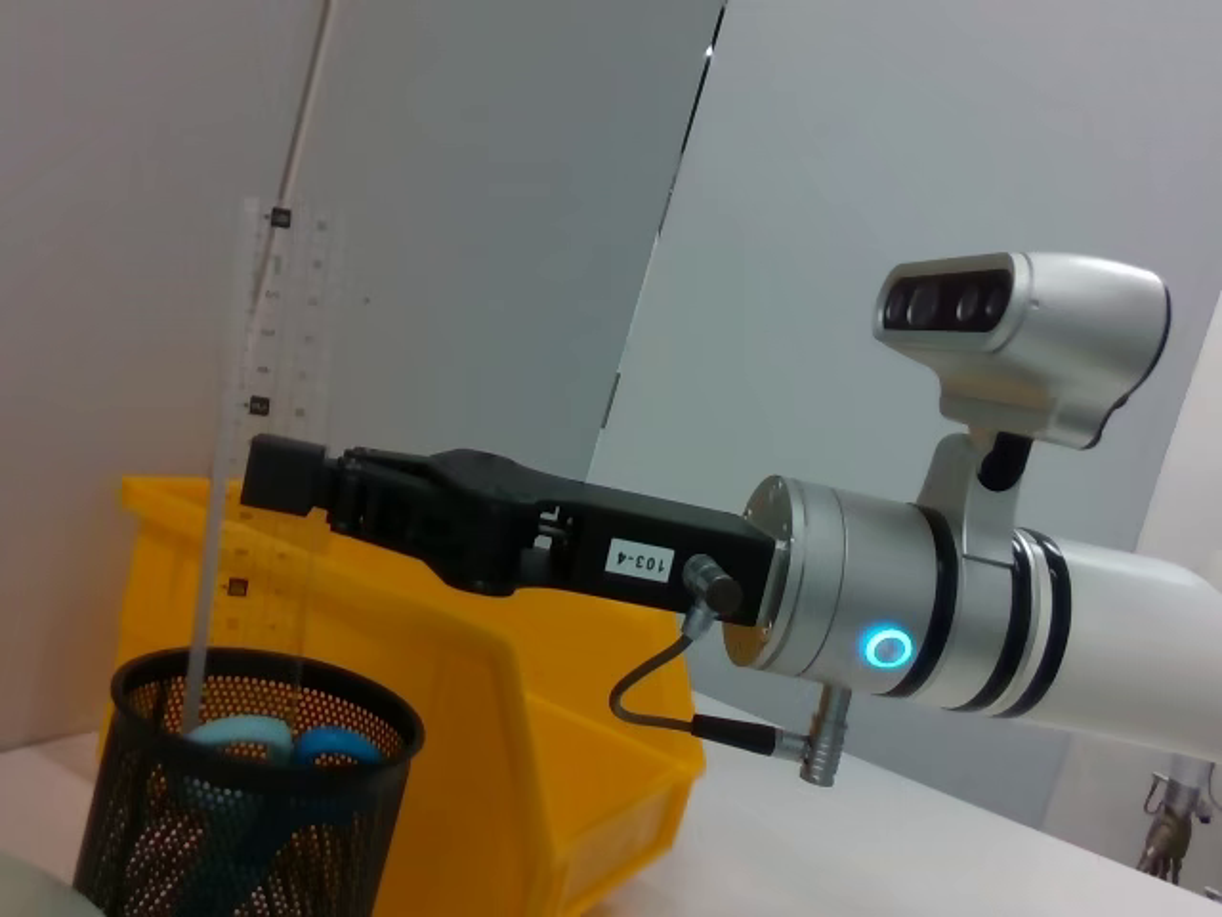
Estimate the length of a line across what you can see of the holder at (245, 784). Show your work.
Actual size ≈ 7.6 cm
Opposite edges: (99, 766), (395, 823)
Apparent size = √((395 − 99)² + (823 − 766)²) = 301 px
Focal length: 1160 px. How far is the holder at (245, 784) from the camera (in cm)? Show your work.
Depth = focal length × actual size / apparent size = 1160 × 7.6 / 301 = 29.3 cm
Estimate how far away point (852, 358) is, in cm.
84.1
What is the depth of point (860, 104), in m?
0.833
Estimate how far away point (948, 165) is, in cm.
82.2
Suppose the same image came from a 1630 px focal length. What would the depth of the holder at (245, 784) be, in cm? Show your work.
Depth = focal length × actual size / apparent size = 1630 × 7.6 / 301 = 41.2 cm
